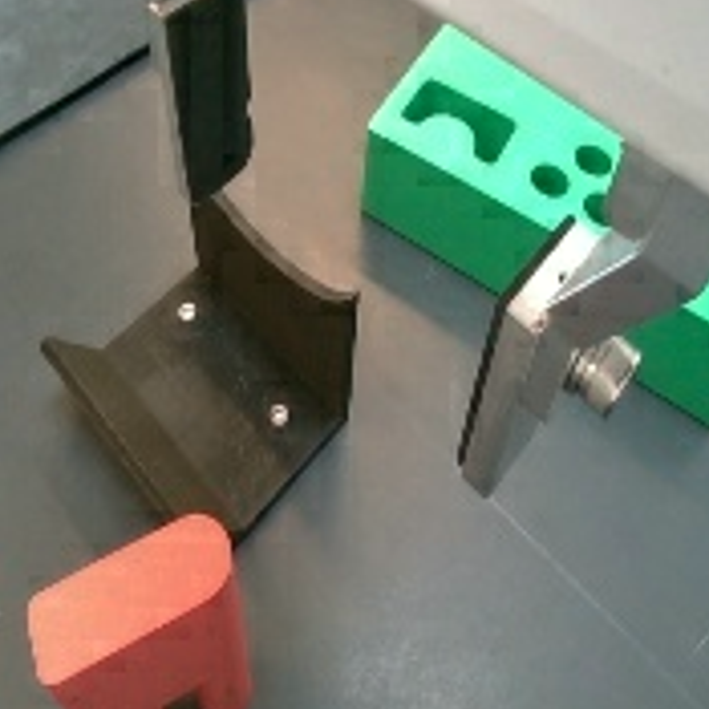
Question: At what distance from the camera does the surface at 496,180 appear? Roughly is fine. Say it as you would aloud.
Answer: Three hundred sixty-nine millimetres

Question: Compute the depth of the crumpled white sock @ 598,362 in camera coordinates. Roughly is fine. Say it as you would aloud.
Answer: Crumpled white sock not found

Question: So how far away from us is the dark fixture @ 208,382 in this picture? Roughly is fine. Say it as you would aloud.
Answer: Three hundred forty millimetres

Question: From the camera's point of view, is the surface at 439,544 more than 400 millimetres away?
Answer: No

